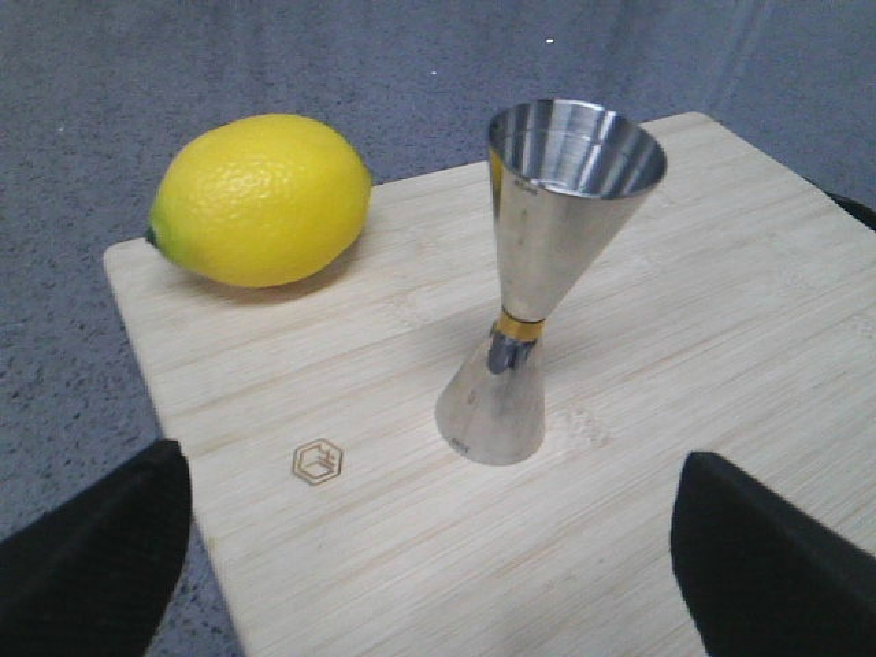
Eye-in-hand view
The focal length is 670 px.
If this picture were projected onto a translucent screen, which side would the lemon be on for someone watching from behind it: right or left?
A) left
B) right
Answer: B
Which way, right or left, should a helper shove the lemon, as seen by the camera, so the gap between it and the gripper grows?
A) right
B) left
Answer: B
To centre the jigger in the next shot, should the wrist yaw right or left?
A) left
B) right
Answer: B
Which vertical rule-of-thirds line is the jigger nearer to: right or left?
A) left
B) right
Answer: B
